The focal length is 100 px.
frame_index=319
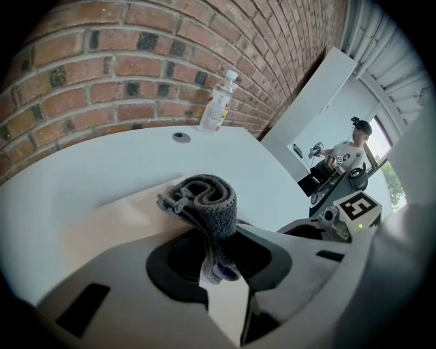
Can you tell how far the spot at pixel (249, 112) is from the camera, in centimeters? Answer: approximately 60 cm
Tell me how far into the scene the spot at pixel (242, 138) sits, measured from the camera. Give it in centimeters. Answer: approximately 50 cm
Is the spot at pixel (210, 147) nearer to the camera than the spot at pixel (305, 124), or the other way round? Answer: the spot at pixel (210, 147)
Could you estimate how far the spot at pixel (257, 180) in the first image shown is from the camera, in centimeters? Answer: approximately 34 cm
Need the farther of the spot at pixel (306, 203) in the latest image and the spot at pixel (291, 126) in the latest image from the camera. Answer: the spot at pixel (291, 126) in the latest image
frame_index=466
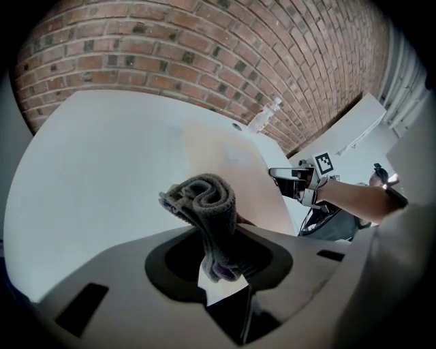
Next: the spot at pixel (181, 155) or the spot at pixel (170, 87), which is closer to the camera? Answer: the spot at pixel (181, 155)
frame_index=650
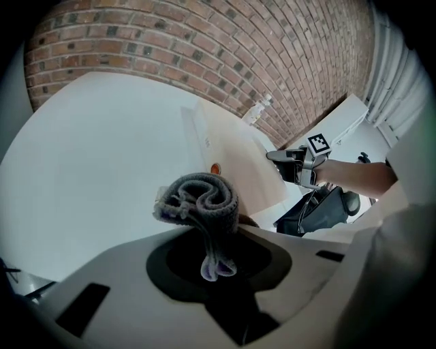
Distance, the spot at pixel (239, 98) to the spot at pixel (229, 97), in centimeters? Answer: approximately 7 cm
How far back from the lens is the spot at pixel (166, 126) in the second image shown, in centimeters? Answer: approximately 26 cm
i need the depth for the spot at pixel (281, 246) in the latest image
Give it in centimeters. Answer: approximately 5 cm
